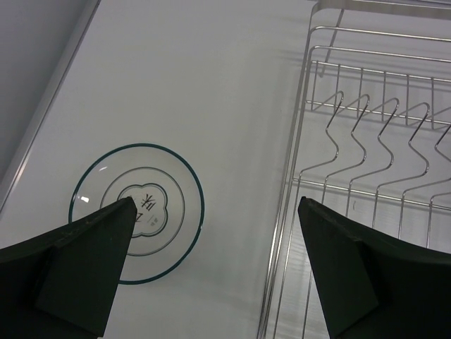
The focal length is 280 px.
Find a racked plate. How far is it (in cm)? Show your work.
Position in the image: (149, 173)
Edge pixels: (100, 158), (184, 258)
Span in pixels = √((184 − 100)² + (258 − 158)²) = 131 px
True span ≈ 18.4 cm
Depth = focal length × true span ÷ span in pixels = 280 × 18.4 ÷ 131 = 39.3 cm
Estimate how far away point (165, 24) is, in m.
0.458
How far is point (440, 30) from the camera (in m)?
0.410
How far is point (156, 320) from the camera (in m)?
0.331
